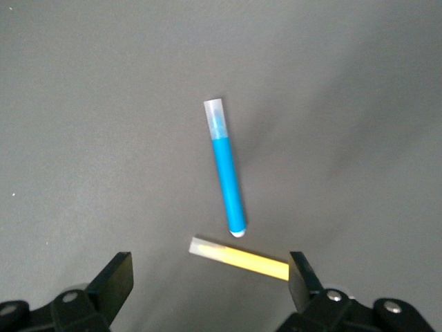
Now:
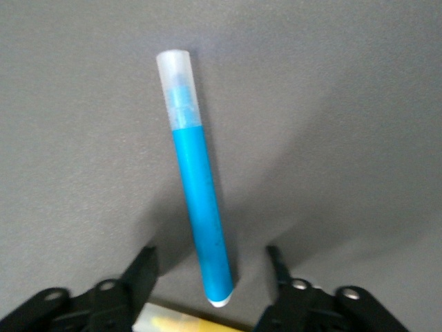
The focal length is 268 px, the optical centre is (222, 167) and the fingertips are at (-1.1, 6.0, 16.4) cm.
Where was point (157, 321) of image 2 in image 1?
[202, 248]
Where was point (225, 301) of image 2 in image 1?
[241, 233]
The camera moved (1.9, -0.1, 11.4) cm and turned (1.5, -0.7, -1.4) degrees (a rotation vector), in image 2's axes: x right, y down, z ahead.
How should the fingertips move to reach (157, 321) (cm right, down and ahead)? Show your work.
In image 1: (202, 248)
Lens distortion: small
Corrected for the turn = (202, 248) rotated by (-1.5, 0.7, 1.4) degrees = (203, 255)
Parallax in y = 255 - 321 = -66 px
Pixels from centre = 255 - 167 = 88 px
Depth = (focal length × move down - pixels from centre × move ahead) / parallax = (268 × (-0.1) - 88 × 11.4) / (-66) = (-26.8 - 1003.2) / (-66) = -1030 / (-66) = 15.6 cm
Right of the camera ≈ -3.9 cm
Down from the camera ≈ 9.1 cm
From the fingertips = (right, down, depth) - fingertips = (-3.9, 9.1, 15.6) - (-1.1, 6.0, 16.4) = (-2.8, 3.1, -0.8) cm
If I closed now, would that point be between the fingertips? no
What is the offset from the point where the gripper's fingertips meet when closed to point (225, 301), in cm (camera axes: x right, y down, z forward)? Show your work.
In image 1: (241, 233)
Lens distortion: small
Corrected for the turn = (241, 233) rotated by (-1.5, 0.7, 1.4) degrees = (243, 241)
Parallax in y = 241 - 301 = -60 px
Pixels from centre = 241 - 167 = 74 px
Depth = (focal length × move down - pixels from centre × move ahead) / parallax = (268 × (-0.1) - 74 × 11.4) / (-60) = (-26.8 - 843.6) / (-60) = -870.4 / (-60) = 14.5 cm
Right of the camera = (x - centre x) × depth / focal length = (225 - 222) × 14.5 / 268 = 0.2 cm
Down from the camera = (y - centre y) × depth / focal length = (301 - 167) × 14.5 / 268 = 7.2 cm
From the fingertips = (right, down, depth) - fingertips = (0.2, 7.2, 14.5) - (-1.1, 6.0, 16.4) = (1.3, 1.2, -1.9) cm
If I closed now, would that point be between the fingertips? maybe
